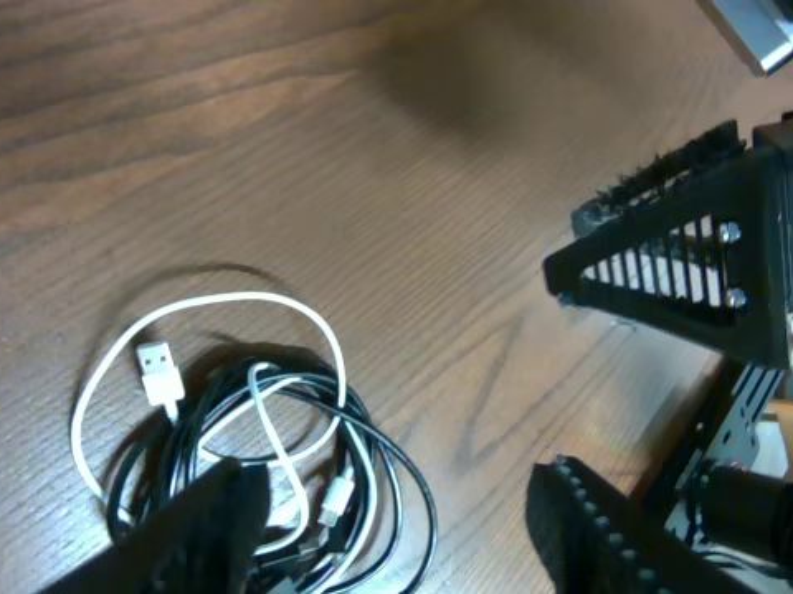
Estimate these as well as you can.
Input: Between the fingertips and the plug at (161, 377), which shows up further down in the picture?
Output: The fingertips
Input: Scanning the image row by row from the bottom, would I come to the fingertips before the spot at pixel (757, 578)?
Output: No
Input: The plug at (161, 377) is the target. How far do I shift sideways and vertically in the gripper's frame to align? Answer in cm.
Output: Left 10.0 cm / down 5.6 cm
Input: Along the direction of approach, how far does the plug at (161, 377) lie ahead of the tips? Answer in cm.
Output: 11.5 cm
